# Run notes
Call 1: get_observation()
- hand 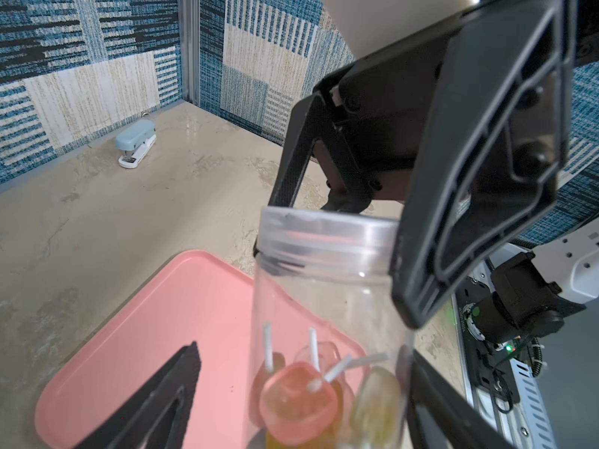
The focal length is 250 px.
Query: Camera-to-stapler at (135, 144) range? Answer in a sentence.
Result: In this image, the depth of the stapler at (135, 144) is roughly 43.2 centimeters.
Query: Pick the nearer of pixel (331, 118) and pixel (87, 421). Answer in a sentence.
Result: Looking at pixel (331, 118) and pixel (87, 421), the camera sits closer to pixel (331, 118).
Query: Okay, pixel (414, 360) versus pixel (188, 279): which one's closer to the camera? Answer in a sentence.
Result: Between pixel (414, 360) and pixel (188, 279), the lens is nearest to pixel (414, 360).
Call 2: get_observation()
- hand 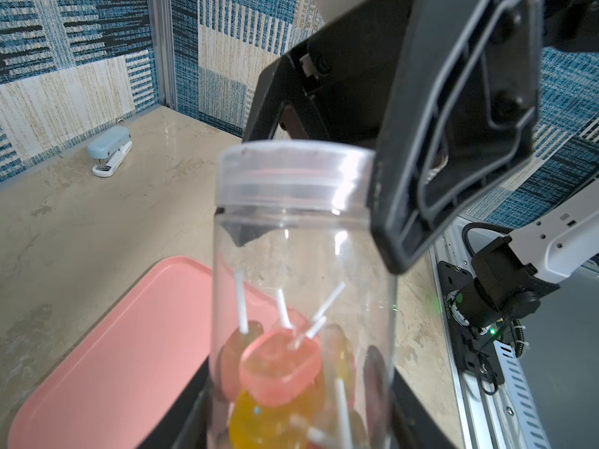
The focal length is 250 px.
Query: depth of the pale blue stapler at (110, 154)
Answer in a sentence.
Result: The distance from the camera to the pale blue stapler at (110, 154) is 42.4 centimeters.
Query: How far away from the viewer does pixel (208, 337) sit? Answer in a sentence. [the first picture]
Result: Pixel (208, 337) lies at roughly 30.6 centimeters from the camera.
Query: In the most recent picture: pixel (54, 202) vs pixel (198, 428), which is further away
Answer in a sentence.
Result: Between pixel (54, 202) and pixel (198, 428), the one lying at greater depth is pixel (54, 202).
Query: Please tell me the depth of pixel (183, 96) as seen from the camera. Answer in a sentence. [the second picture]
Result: Along the camera's viewing axis, pixel (183, 96) is 67.6 centimeters out.
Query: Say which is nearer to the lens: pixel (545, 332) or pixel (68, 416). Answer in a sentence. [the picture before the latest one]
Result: Looking at pixel (545, 332) and pixel (68, 416), the camera sits closer to pixel (68, 416).
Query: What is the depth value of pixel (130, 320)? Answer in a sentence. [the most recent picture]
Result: Judging by eye, pixel (130, 320) is 30.0 centimeters from the camera.
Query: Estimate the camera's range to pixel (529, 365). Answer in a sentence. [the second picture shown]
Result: The z-distance from the camera to pixel (529, 365) is 40.2 centimeters.
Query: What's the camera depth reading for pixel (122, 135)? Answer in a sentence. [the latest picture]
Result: Measured from the camera, pixel (122, 135) is 44.6 centimeters away.
